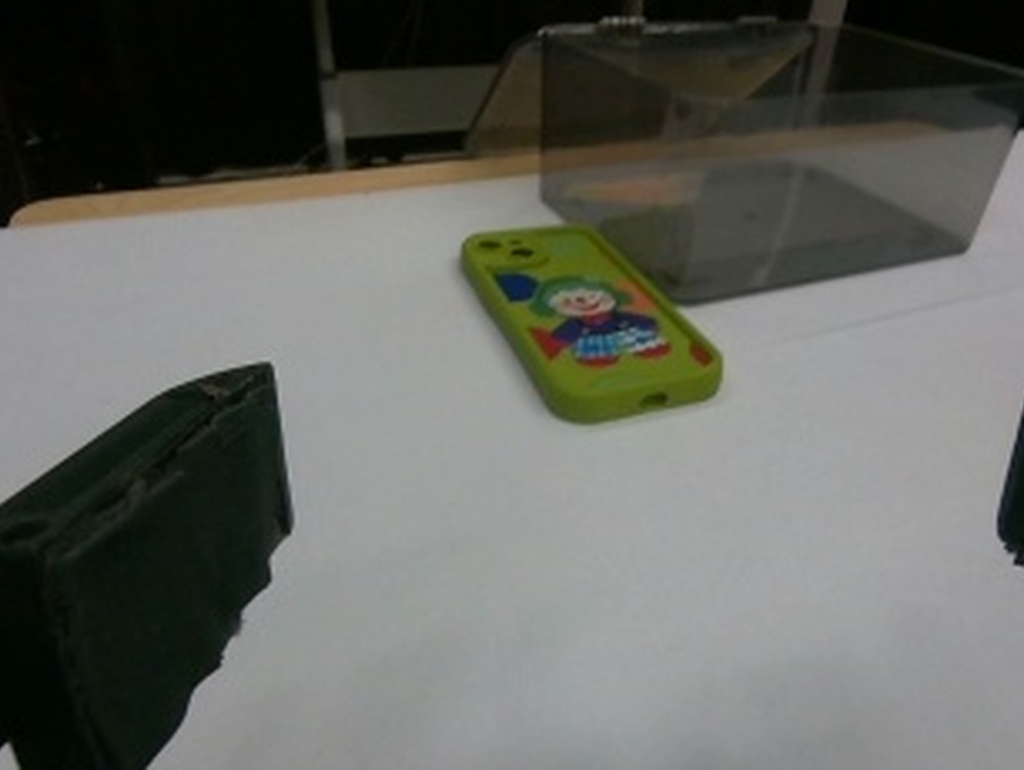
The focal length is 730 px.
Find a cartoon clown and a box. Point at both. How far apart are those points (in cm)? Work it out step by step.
Cartoon clown: pixel (607, 333), depth ≈ 31.1 cm
Box: pixel (774, 152), depth ≈ 32.4 cm
Offset in the image plane ≈ 11.1 cm
Depth offset = 32.4 - 31.1 = 1.3 cm
Straight-line distance = √(offset in the image plane² + depth offset²) = √(11.1² + 1.3²) = 11.2 cm
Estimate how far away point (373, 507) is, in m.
0.233
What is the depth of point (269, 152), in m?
1.717
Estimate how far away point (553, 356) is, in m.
0.292
